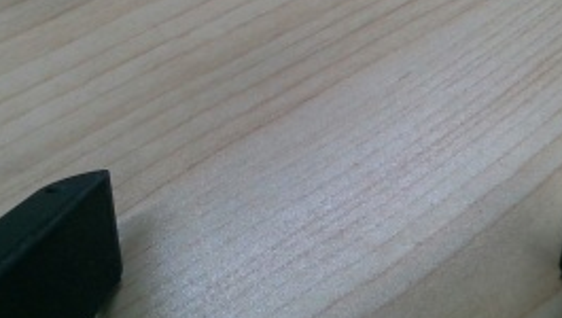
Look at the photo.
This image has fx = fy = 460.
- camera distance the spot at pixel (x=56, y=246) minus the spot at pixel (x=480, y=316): -3.8 centimetres
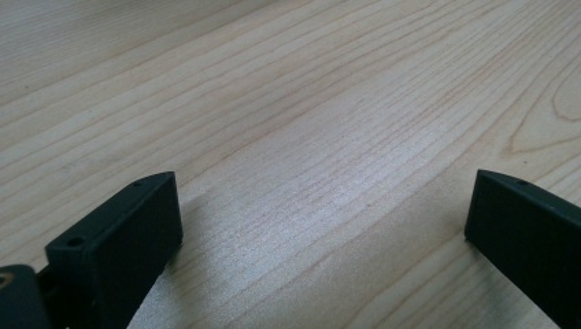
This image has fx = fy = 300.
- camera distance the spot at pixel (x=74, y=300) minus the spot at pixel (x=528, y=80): -9.3 centimetres
